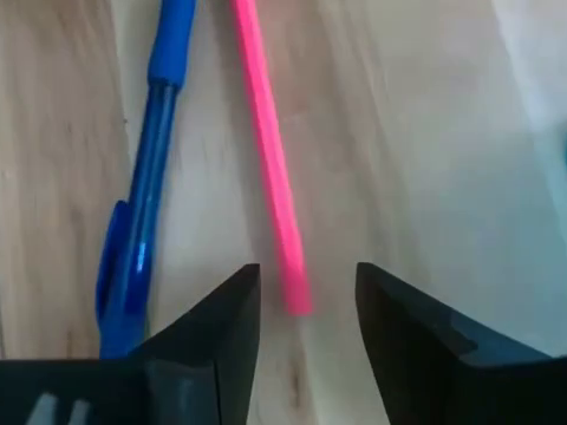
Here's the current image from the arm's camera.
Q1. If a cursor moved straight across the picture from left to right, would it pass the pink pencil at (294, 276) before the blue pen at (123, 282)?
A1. No

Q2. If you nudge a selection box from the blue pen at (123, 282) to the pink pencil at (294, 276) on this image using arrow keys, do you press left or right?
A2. Right

